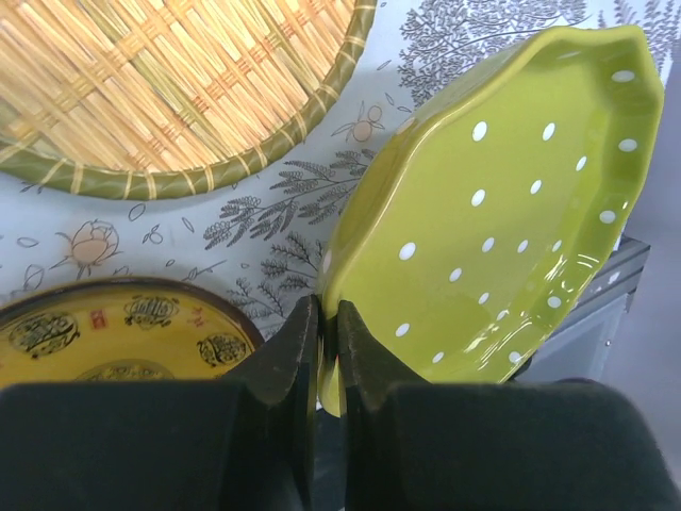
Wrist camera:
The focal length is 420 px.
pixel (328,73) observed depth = 17.0 cm
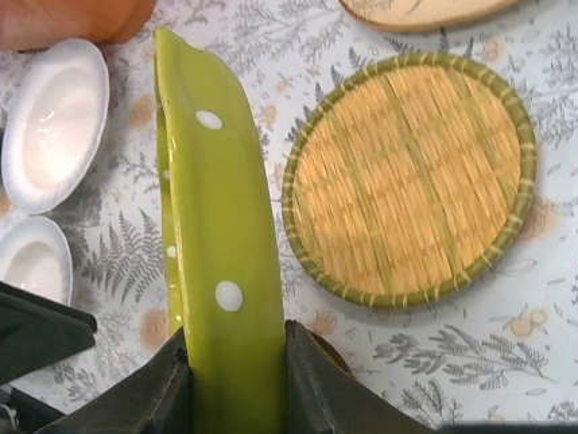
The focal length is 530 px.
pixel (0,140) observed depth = 68.7 cm
